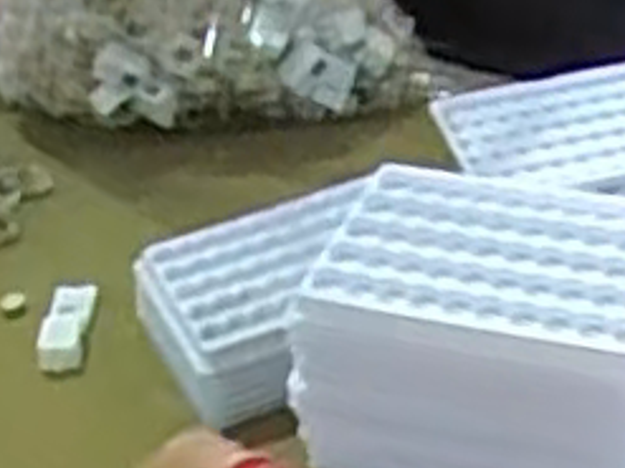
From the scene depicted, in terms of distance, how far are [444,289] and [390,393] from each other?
0.040 meters

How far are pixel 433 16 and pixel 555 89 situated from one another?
0.583 meters

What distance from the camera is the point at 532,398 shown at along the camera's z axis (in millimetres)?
473

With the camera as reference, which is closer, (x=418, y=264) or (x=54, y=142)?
(x=418, y=264)

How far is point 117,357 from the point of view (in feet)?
2.099

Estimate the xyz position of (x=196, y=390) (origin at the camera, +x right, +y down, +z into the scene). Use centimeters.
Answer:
(-4.7, 6.3, 59.7)

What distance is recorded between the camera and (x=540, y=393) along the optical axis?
470mm

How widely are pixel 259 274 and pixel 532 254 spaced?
160 mm

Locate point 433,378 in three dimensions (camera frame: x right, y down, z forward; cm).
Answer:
(4.0, 4.8, 48.5)

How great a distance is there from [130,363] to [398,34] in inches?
10.37

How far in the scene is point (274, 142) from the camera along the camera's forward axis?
2.552 feet

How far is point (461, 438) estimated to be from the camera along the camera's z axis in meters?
0.502

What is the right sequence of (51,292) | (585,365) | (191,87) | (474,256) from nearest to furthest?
1. (585,365)
2. (474,256)
3. (51,292)
4. (191,87)

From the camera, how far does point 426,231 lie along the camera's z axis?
516mm

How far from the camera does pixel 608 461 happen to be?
1.578 ft

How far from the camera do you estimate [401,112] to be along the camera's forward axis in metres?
0.788

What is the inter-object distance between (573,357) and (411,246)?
0.081 m

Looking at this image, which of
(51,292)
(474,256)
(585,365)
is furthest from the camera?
(51,292)

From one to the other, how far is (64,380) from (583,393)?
258mm

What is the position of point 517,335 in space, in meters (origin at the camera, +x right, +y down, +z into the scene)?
(0.065, 0.032, 0.463)

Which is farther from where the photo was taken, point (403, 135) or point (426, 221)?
point (403, 135)

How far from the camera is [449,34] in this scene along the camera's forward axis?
4.226ft

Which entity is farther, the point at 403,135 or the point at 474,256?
the point at 403,135
